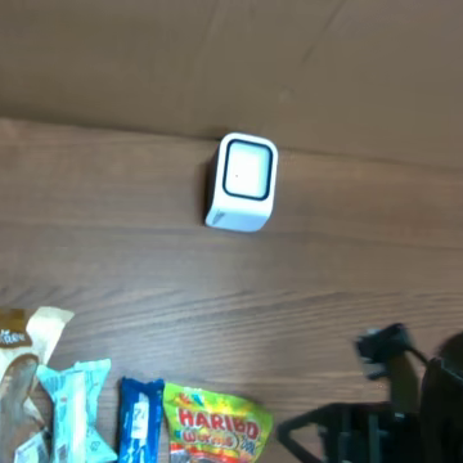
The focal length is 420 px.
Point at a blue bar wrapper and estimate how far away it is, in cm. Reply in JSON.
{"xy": [140, 396], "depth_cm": 48.4}
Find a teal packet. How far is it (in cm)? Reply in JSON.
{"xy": [72, 385], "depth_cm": 45.9}
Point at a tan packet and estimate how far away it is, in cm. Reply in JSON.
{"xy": [7, 336], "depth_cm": 44.8}
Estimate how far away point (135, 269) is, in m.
0.58
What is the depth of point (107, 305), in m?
0.55
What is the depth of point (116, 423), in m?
0.50
